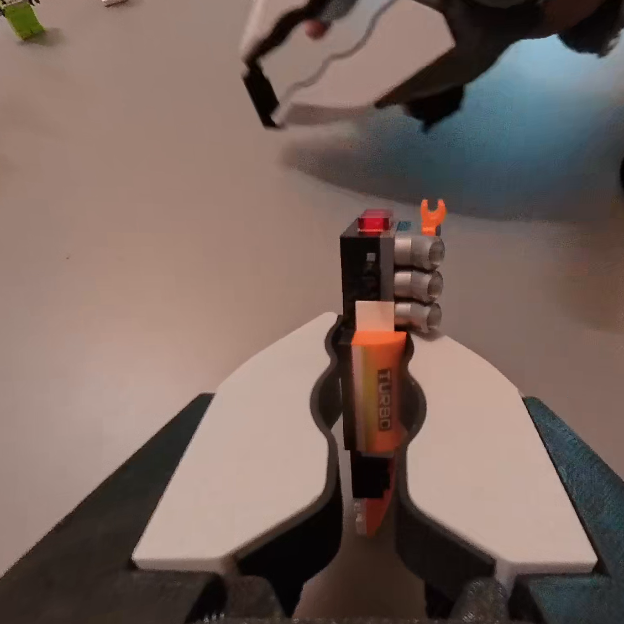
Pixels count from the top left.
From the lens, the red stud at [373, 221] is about 11 cm away.
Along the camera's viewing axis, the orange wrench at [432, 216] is 12 cm out.
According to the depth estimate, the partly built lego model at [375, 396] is 11 cm from the camera.
